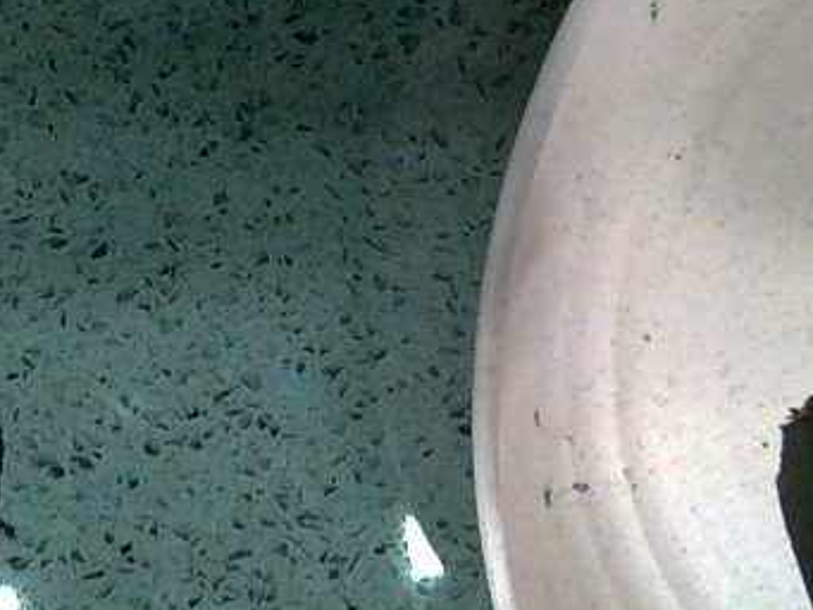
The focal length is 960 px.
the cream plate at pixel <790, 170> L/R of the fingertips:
right
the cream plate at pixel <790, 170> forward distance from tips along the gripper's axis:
2.0 inches
